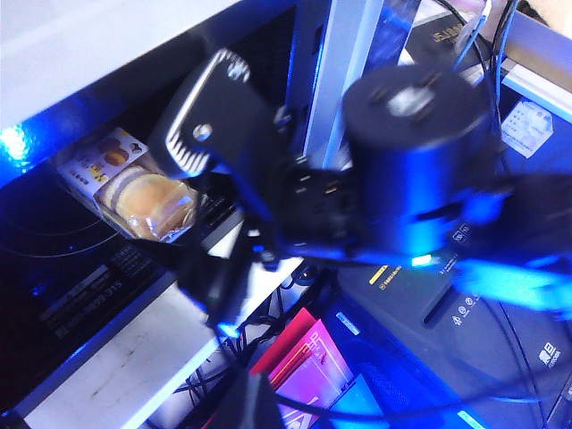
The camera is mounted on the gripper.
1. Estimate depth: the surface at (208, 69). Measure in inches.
8 inches.
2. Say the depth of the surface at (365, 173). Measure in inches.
7 inches.
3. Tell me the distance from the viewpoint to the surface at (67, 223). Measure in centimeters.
37 centimeters.
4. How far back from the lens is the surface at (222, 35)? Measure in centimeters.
22 centimeters.
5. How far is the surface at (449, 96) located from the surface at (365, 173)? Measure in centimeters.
5 centimeters.
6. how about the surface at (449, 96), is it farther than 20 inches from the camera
No.
